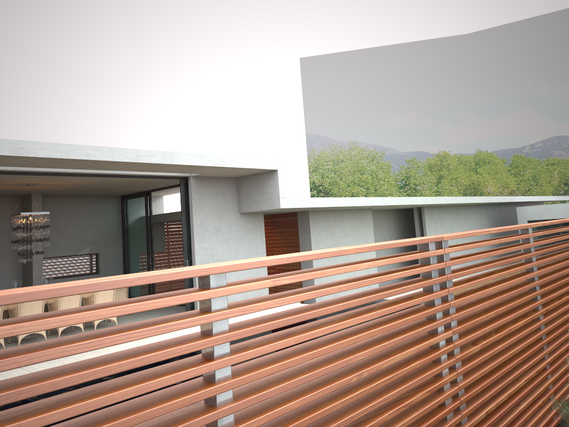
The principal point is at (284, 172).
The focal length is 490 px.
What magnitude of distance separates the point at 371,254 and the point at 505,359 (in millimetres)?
13080

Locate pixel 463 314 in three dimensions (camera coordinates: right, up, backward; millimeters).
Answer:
(1194, -950, -3271)

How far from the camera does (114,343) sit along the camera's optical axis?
153cm

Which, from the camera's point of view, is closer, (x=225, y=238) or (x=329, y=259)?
(x=225, y=238)

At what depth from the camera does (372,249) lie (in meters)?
2.61

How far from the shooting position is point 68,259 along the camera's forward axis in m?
14.2

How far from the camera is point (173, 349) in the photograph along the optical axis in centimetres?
168

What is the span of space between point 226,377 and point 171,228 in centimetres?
1581

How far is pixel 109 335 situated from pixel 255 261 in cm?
65

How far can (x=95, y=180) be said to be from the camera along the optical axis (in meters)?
11.3

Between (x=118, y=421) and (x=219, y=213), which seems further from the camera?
(x=219, y=213)

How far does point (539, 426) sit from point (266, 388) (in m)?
3.19

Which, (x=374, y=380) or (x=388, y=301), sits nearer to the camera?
(x=374, y=380)

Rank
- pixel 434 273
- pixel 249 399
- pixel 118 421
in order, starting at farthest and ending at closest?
pixel 434 273
pixel 249 399
pixel 118 421

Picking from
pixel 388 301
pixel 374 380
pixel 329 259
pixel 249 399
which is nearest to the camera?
pixel 249 399

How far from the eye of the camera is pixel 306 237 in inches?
575

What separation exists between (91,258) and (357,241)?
8276 millimetres

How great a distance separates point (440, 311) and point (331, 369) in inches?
43.3

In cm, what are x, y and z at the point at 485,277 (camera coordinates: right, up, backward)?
(149, -78, -365)

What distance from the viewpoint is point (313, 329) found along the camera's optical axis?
2223 mm

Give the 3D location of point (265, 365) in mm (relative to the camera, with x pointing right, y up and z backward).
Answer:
(-76, -790, -2009)

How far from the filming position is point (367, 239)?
16549 mm

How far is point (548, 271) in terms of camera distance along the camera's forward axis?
508 cm
